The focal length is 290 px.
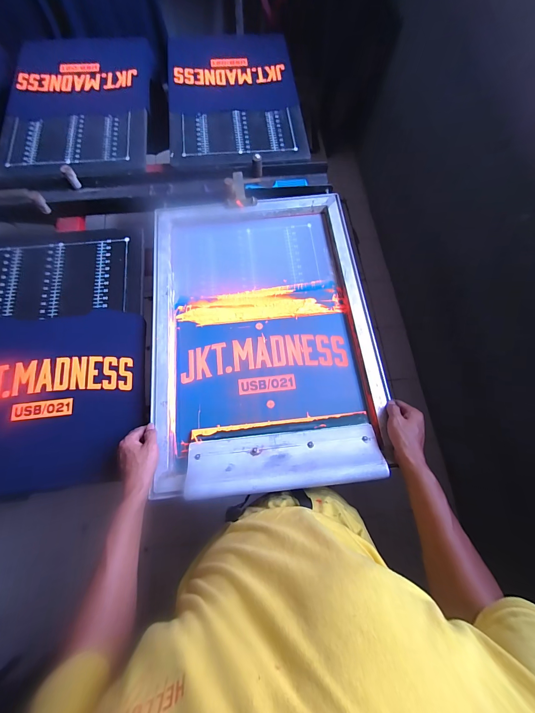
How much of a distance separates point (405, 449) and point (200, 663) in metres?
0.393

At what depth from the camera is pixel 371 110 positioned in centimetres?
152.3

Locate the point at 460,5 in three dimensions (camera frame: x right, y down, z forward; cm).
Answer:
(66.3, -120.4, 98.6)

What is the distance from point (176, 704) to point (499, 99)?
1.524 metres

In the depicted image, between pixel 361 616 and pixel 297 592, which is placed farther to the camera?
pixel 297 592

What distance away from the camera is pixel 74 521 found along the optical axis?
4.004 feet

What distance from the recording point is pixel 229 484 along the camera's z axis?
0.485 m

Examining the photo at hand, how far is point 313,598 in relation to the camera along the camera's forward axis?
9.97 inches

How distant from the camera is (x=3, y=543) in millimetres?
1189

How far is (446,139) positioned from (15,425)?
1685mm

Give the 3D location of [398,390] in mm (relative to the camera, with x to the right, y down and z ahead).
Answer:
(664, 171, 1462)

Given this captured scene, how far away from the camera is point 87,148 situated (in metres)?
0.799

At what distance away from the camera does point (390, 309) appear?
1.520 meters

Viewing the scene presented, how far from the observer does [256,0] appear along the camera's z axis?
4.538 feet

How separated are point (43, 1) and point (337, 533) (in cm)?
204.6

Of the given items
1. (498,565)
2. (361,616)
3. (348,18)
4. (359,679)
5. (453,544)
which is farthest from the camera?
(348,18)

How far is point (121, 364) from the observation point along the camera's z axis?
614 mm

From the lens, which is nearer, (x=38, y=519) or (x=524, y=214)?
(x=524, y=214)

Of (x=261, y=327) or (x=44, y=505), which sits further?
(x=44, y=505)

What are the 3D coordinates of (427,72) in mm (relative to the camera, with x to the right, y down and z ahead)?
(659, -1170, 1183)

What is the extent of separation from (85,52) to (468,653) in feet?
5.081

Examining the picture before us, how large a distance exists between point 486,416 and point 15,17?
240.9cm

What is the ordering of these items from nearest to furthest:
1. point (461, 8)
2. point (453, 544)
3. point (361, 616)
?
point (361, 616) → point (453, 544) → point (461, 8)
